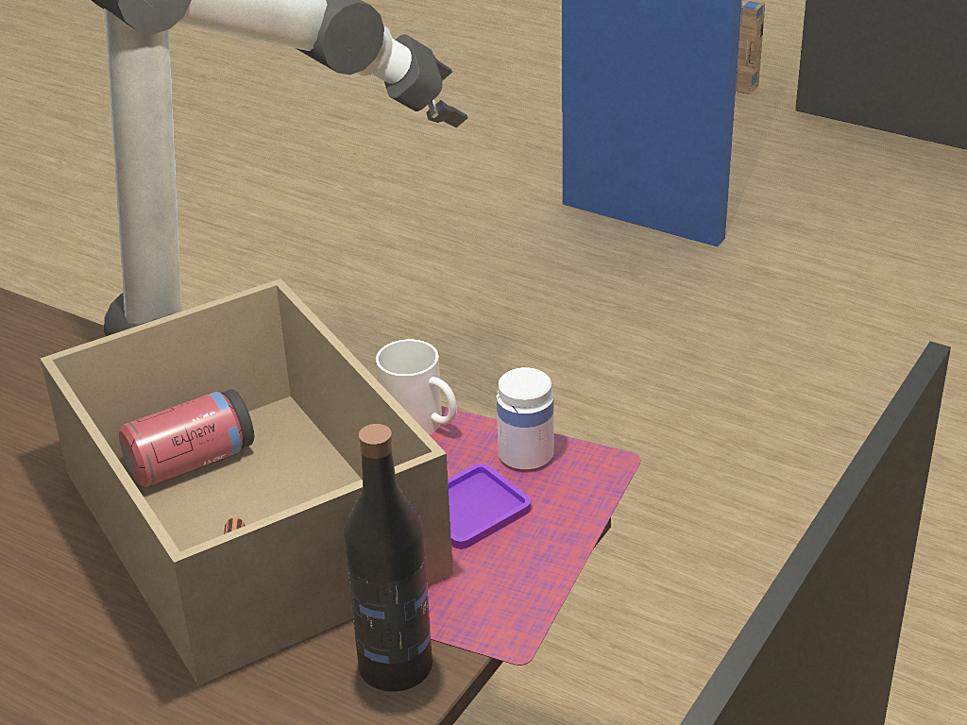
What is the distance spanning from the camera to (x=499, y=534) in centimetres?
176.8

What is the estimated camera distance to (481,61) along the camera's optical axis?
4570mm

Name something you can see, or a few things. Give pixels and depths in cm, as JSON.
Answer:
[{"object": "mug", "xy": [415, 381], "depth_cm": 186.4}]

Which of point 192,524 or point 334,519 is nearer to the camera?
point 334,519

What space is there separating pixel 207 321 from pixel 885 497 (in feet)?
2.772

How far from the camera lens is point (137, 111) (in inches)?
68.60

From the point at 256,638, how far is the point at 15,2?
3.923m

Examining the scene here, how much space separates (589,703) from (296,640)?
103.8 centimetres

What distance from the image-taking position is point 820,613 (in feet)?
4.260

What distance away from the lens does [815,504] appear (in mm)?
2954

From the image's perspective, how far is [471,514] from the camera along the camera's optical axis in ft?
5.880

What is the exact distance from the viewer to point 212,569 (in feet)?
5.012

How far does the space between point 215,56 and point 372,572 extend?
134.74 inches

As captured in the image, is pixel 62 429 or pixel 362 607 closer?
pixel 362 607

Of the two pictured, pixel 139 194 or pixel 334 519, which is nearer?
pixel 334 519

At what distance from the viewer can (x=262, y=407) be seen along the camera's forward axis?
6.459 ft

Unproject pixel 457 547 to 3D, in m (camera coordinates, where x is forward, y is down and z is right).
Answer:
(1.750, 0.207, -0.029)

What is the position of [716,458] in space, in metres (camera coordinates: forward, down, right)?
(3.073, 0.187, 0.455)
